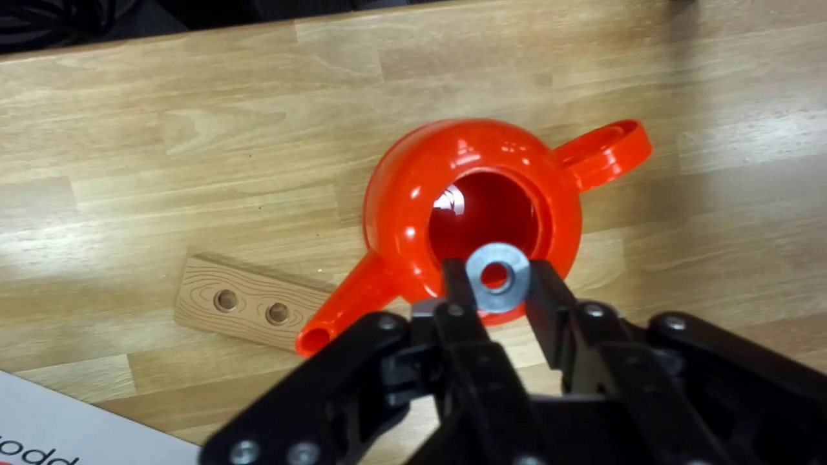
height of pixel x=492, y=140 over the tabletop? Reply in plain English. Relative to the tabletop, the height of pixel x=492, y=140 is 8.3 centimeters.
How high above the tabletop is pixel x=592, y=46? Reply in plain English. Measured up from the tabletop, pixel x=592, y=46 is at 0.0 centimeters.
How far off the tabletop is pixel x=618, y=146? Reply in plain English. Pixel x=618, y=146 is 8.2 centimeters above the tabletop.
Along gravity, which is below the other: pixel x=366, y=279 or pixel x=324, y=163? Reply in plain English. The one that's lower is pixel x=324, y=163.
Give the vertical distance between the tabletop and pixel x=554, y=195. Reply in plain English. Pixel x=554, y=195 is 8.5 centimeters above the tabletop.
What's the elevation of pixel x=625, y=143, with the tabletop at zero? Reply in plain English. Pixel x=625, y=143 is 8.2 centimeters above the tabletop.
